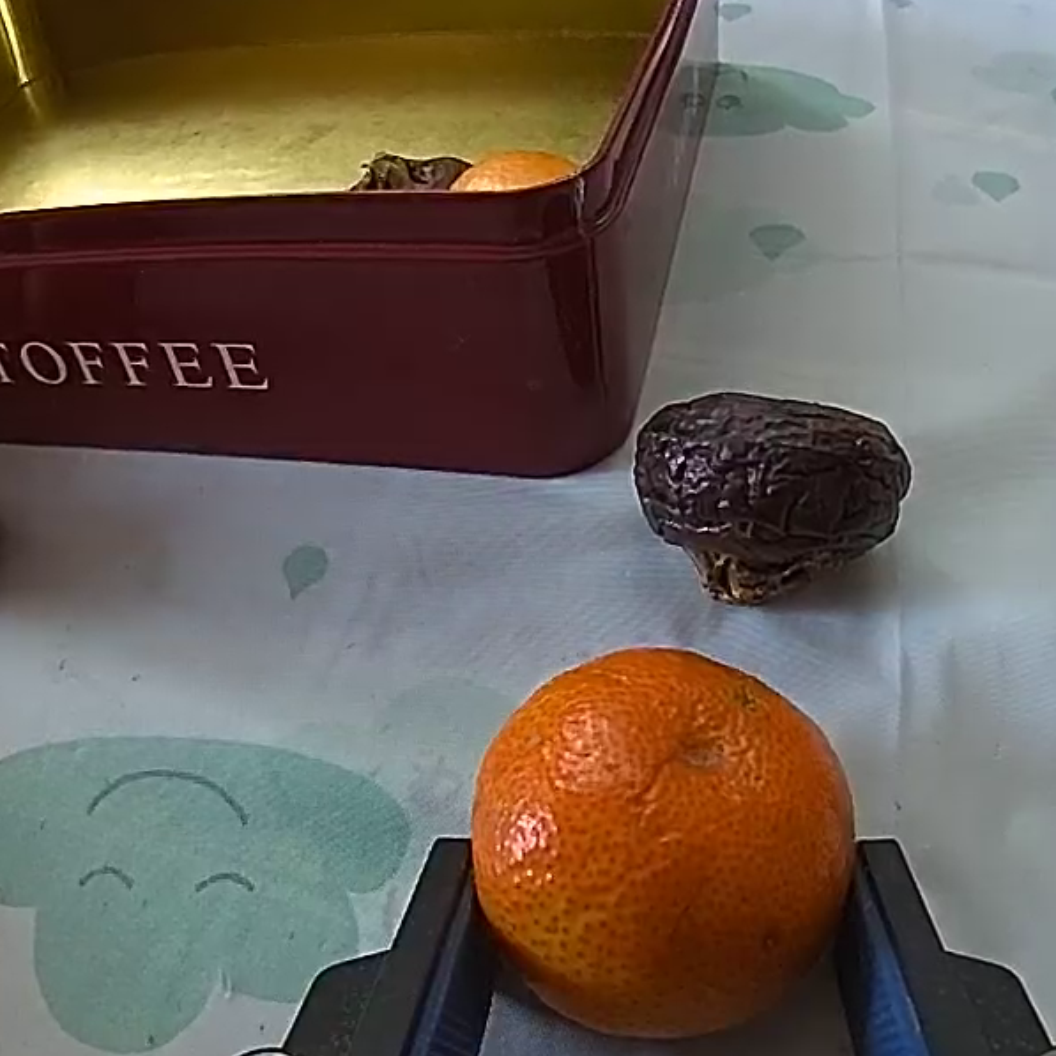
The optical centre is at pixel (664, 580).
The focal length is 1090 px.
Prompt: What is the camera-relative position of the tangerine, in metres, with the axes x right, y down, z forward?
Response: (0.000, 0.023, 0.100)

